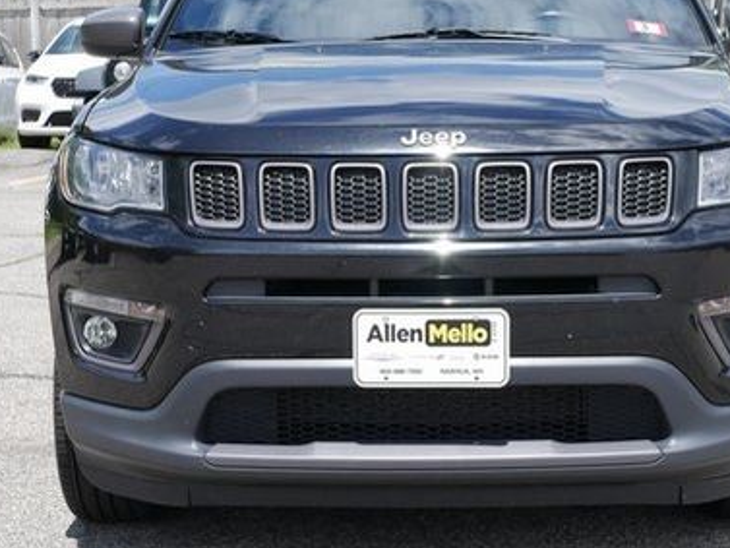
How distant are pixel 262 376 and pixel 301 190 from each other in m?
0.40

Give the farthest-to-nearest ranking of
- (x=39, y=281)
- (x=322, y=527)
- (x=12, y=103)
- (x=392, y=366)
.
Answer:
(x=12, y=103) → (x=39, y=281) → (x=322, y=527) → (x=392, y=366)

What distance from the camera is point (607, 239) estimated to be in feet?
12.6

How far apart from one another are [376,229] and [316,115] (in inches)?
12.5

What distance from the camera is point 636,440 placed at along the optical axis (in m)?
3.92

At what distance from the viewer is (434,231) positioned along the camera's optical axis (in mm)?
3850

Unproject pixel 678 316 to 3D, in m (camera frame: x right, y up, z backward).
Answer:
(0.67, -0.09, -3.87)

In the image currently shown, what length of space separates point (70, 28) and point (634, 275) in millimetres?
17175

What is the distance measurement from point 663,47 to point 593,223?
4.24 ft

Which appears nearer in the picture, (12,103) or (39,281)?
(39,281)

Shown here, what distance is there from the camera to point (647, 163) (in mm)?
3924

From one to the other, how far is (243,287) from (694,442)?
102cm

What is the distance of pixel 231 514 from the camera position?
479 centimetres

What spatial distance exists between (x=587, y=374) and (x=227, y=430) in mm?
795

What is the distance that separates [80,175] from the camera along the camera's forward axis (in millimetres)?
4249

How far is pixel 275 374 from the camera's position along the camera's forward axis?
3.84 m

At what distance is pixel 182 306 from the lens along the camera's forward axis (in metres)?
3.91

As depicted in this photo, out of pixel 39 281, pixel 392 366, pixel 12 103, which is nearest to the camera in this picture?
pixel 392 366

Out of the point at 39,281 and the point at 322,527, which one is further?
the point at 39,281

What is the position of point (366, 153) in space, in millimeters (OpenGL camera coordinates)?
(4, 255, -3884)

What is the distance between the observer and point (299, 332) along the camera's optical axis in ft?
12.6

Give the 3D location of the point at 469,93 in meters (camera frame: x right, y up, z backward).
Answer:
(0.24, 0.41, -4.12)

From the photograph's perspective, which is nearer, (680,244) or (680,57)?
(680,244)
